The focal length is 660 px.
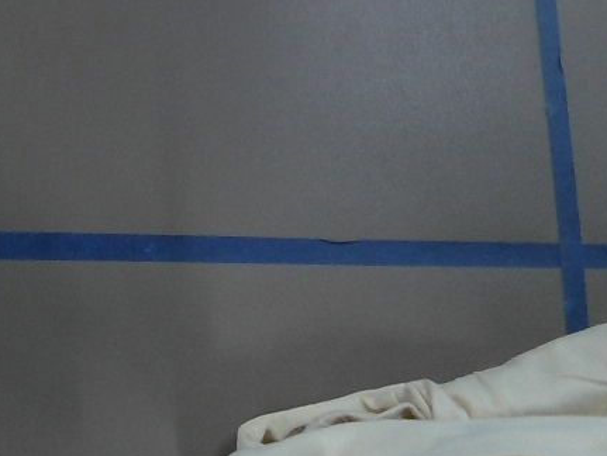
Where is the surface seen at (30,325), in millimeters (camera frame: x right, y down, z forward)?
(-95, 34, 223)

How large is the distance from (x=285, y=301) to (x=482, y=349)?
0.257 ft

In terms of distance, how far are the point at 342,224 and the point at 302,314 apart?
0.125 feet

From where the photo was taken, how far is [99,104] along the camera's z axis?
242 mm

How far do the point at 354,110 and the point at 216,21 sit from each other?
64 mm

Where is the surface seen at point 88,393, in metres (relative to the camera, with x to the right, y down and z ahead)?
(-0.075, 0.057, 0.222)

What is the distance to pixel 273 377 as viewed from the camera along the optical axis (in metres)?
0.24

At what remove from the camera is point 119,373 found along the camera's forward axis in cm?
22.6

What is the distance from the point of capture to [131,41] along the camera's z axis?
0.25m

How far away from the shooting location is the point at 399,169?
0.856 ft

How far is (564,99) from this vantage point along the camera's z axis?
282 millimetres

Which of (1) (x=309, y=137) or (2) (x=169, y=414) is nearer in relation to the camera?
(2) (x=169, y=414)

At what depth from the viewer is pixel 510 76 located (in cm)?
27.9

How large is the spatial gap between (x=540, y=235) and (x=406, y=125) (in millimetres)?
69

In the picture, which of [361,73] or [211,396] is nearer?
[211,396]

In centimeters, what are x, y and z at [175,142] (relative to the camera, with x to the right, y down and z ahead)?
(-4.8, -3.2, 24.5)

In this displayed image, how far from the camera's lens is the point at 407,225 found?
0.26 metres

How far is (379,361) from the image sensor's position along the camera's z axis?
0.24 meters

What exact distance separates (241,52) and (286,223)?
7.0cm

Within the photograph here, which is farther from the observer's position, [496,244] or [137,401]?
[496,244]

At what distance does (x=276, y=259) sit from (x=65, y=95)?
0.10m
